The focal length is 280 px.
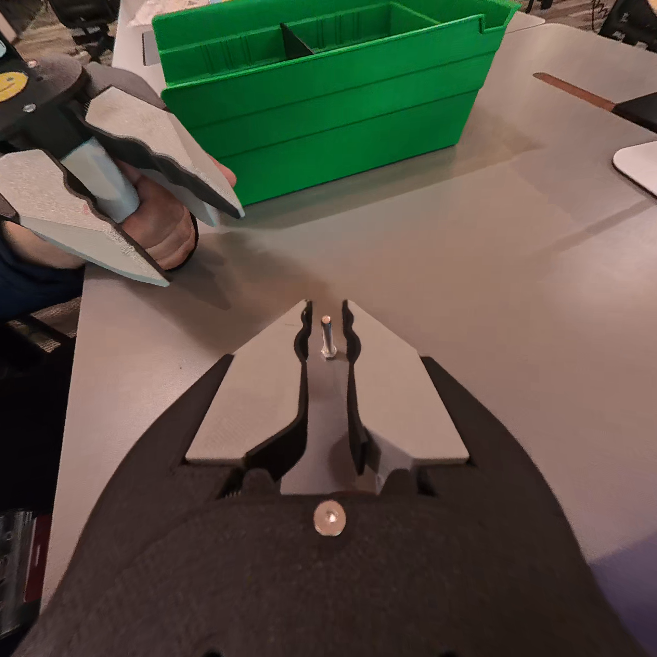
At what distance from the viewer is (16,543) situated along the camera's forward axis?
0.198 meters

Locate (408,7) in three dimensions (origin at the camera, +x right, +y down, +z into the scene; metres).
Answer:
(0.088, -0.353, 0.303)

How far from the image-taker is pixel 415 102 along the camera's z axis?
241 millimetres

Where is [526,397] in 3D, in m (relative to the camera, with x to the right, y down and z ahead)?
(0.117, 0.041, 0.164)

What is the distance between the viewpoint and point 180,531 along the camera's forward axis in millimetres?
48

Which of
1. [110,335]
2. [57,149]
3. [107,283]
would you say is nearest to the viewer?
[57,149]

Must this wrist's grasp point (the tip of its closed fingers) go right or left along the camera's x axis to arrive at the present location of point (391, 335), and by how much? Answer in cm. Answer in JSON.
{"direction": "right", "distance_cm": 2.5}

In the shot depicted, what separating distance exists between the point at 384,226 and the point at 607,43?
52.5 cm

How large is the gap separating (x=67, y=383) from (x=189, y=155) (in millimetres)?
329

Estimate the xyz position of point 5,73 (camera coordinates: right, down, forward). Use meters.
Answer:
(-0.168, -0.132, 0.143)

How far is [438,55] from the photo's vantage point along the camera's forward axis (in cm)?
21.4

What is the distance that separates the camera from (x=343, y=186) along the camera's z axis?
0.929ft

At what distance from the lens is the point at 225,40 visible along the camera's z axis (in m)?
0.308

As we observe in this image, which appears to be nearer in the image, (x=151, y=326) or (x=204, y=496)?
(x=204, y=496)

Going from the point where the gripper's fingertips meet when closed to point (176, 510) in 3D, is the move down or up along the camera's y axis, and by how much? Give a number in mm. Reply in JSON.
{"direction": "down", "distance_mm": 50}

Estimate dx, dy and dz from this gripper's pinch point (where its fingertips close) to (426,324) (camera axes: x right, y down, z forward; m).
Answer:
(0.069, 0.012, 0.041)

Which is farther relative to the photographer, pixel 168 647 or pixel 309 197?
pixel 309 197

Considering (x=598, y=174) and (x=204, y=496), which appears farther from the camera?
(x=598, y=174)

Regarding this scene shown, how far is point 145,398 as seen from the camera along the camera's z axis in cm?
18.2

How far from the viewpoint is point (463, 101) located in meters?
0.257

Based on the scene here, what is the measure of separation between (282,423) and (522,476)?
0.056 m

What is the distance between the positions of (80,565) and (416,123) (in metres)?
0.340

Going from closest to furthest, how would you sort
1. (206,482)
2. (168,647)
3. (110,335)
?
(168,647), (206,482), (110,335)

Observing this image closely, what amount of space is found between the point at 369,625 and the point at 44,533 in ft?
0.992

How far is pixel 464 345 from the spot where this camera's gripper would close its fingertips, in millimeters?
99

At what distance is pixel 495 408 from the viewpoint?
0.162m
